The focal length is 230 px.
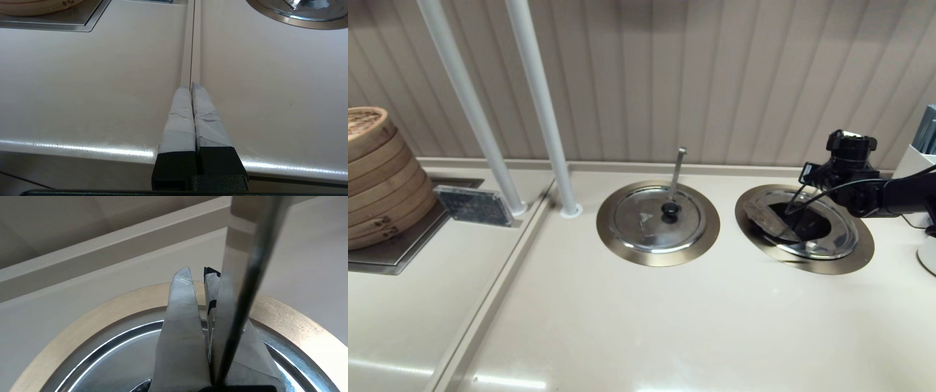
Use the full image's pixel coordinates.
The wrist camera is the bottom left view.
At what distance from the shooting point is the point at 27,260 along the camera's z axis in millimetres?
213

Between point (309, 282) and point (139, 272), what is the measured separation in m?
0.157

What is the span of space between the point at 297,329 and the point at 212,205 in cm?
13.2

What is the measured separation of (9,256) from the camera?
0.729 feet

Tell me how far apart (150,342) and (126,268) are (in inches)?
3.15

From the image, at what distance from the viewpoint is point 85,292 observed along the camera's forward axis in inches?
8.75

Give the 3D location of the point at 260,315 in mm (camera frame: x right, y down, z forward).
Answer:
(70, 17, 185)

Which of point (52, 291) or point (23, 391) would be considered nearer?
point (23, 391)

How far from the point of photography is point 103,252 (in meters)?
0.215

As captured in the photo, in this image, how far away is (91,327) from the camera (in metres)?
0.198

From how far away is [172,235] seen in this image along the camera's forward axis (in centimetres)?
22.2

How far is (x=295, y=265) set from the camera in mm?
210

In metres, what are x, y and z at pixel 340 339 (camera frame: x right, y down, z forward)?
(0.132, 0.037, 0.177)

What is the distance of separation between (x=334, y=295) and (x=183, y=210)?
0.154 meters

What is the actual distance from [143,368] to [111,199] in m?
0.148

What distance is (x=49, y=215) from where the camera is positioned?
200mm

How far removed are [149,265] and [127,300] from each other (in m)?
0.042

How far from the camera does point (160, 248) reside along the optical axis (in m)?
0.232

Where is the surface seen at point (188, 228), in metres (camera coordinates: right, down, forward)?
(0.015, -0.064, 0.221)

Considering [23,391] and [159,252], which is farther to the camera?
[159,252]
